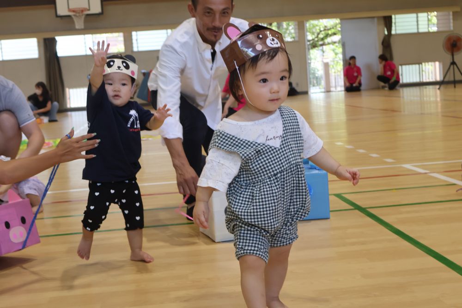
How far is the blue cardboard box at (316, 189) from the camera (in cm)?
288.5
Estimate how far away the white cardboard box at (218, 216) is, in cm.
265.2
